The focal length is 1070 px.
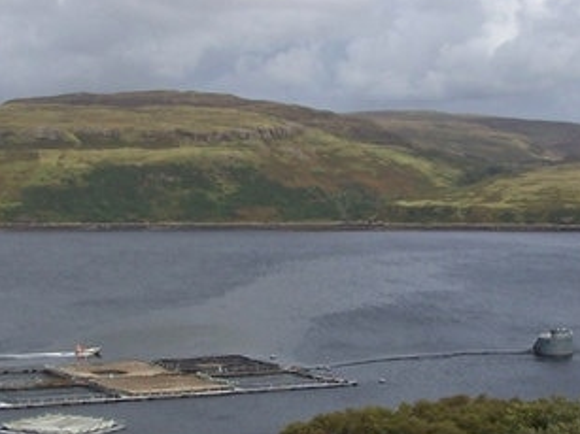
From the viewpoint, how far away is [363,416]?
44190mm

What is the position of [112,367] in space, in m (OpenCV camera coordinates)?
(-12.96, 11.08, 79.92)

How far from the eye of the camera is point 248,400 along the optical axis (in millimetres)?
68244

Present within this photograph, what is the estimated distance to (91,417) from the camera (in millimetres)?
62989

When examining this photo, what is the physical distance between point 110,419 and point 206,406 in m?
6.28

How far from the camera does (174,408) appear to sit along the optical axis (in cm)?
6627

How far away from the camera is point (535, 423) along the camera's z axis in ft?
128

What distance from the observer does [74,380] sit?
2928 inches

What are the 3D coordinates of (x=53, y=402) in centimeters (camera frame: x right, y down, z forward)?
(-1460, 1162, 6794)

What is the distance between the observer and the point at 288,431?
1781 inches

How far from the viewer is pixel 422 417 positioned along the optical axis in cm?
4510

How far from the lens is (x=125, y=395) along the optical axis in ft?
227

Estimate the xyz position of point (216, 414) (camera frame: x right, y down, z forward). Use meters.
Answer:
(-4.37, 11.84, 64.45)

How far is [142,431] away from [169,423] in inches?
81.8
